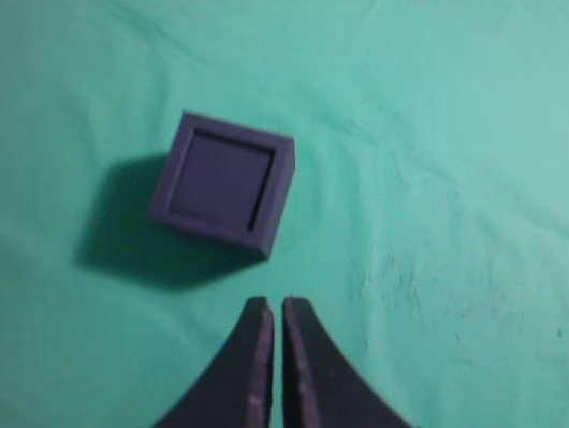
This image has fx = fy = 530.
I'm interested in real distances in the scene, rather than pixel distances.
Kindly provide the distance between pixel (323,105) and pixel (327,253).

12.8cm

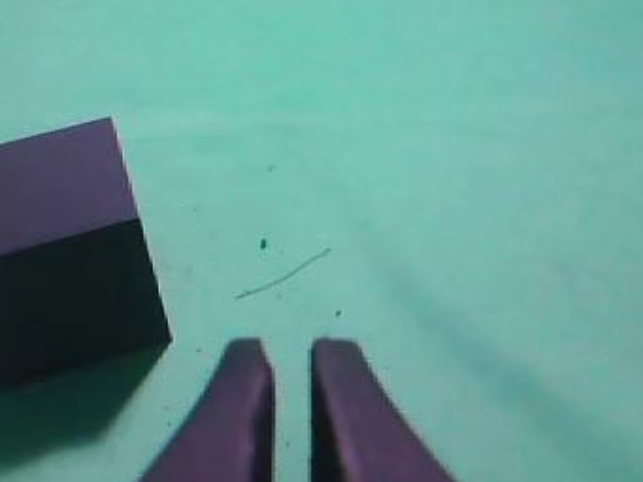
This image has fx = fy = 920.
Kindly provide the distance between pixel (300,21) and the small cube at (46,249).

22.6cm

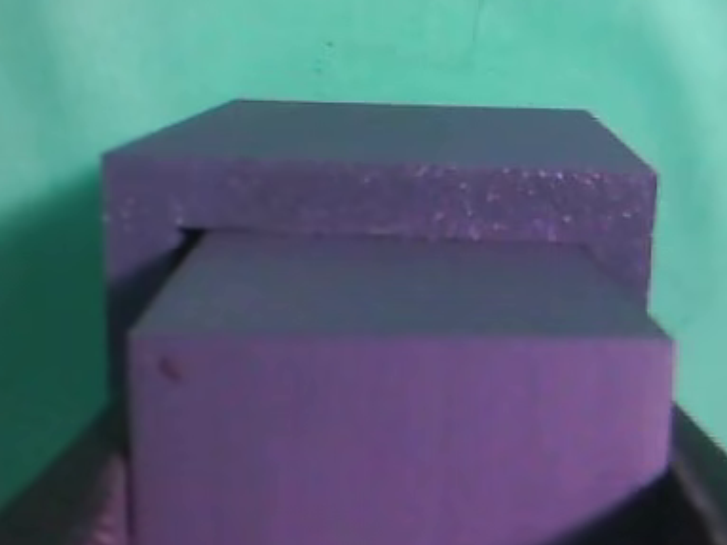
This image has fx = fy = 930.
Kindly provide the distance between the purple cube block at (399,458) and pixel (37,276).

17.2cm

